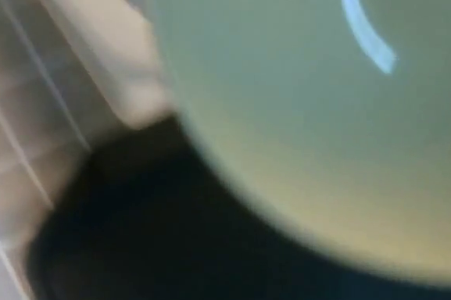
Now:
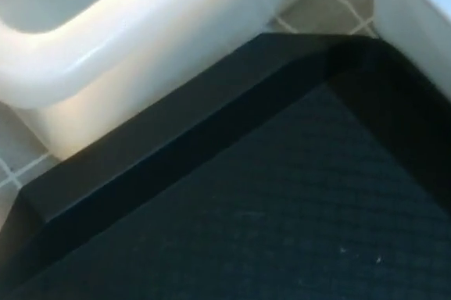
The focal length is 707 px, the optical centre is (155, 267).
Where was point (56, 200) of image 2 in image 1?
[125, 165]
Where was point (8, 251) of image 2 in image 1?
[75, 203]
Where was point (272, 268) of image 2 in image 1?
[300, 257]
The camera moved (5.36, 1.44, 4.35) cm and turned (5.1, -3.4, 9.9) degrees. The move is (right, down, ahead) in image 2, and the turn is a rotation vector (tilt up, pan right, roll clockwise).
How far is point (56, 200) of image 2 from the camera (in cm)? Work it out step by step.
Match in image 1: (125, 165)
Lens distortion: small
Without the rotation = (125, 165) rotated by (-5.1, 3.4, -9.9) degrees = (155, 231)
Disparity in x = 155 - 56 = 99 px
Pixels from centre = 155 - 155 = 0 px
Depth = (focal length * move right - pixels from centre * move ahead) / disparity = (707 * 5.36 - 0 * 4.35) / 99 = (3789.52 - 0) / 99 = 3789.52 / 99 = 38.3 cm
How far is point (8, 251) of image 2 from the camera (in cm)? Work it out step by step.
Match in image 1: (75, 203)
Lens distortion: small
Without the rotation = (75, 203) rotated by (-5.1, 3.4, -9.9) degrees = (113, 277)
Disparity in x = 113 - 8 = 105 px
Pixels from centre = 113 - 155 = -42 px
Depth = (focal length * move right - pixels from centre * move ahead) / disparity = (707 * 5.36 - (-42) * 4.35) / 105 = (3789.52 - (-182.7)) / 105 = 3972.22 / 105 = 37.8 cm
